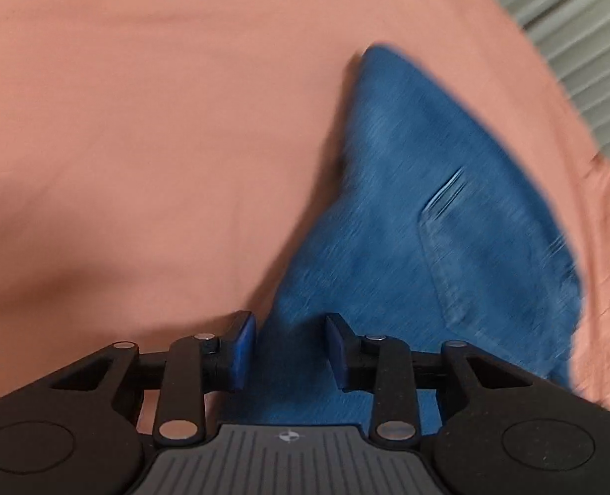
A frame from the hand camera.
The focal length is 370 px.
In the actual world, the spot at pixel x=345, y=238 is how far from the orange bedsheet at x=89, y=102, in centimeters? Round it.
Roughly 12 centimeters in a straight line.
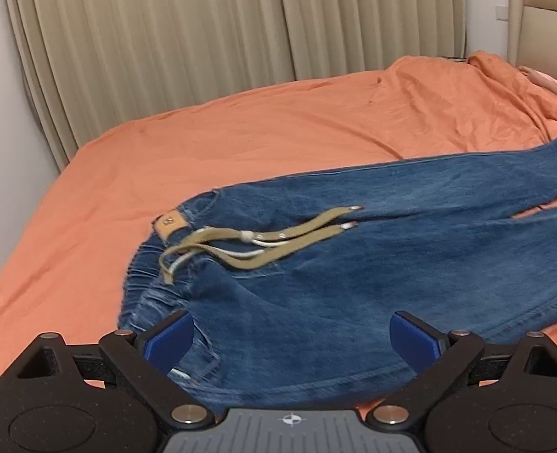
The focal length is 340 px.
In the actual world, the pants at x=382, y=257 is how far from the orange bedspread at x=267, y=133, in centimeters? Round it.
Roughly 54 centimeters in a straight line.
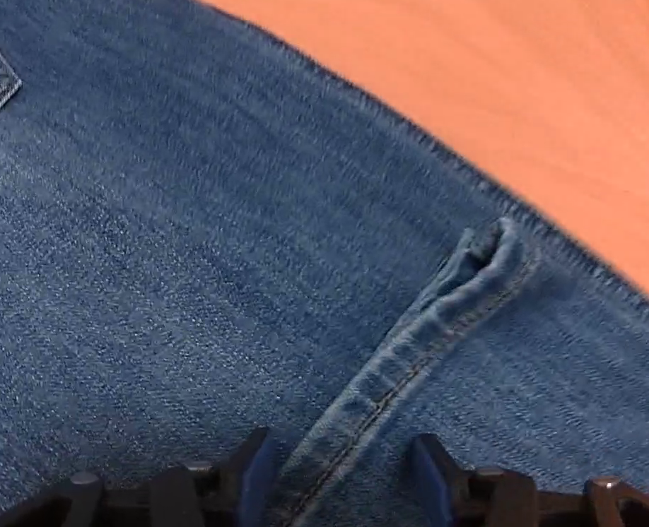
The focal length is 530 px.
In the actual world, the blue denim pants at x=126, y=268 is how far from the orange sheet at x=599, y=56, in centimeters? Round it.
Roughly 32 centimeters in a straight line.
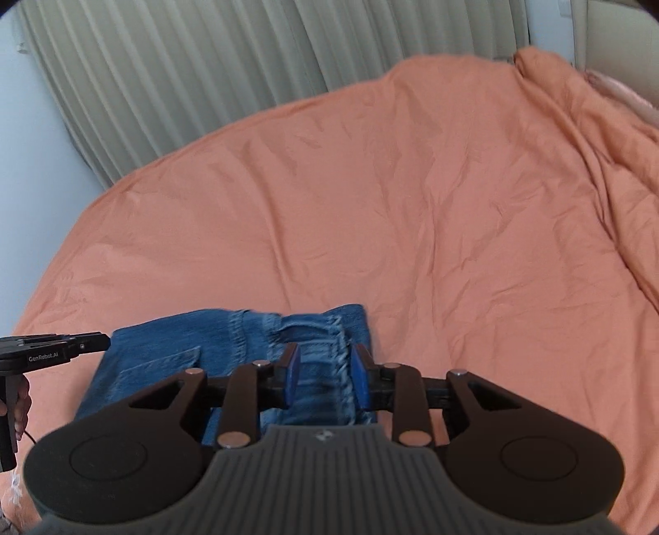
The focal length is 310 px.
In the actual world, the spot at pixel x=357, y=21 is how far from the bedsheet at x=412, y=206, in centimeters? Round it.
Roughly 113 centimeters in a straight line.
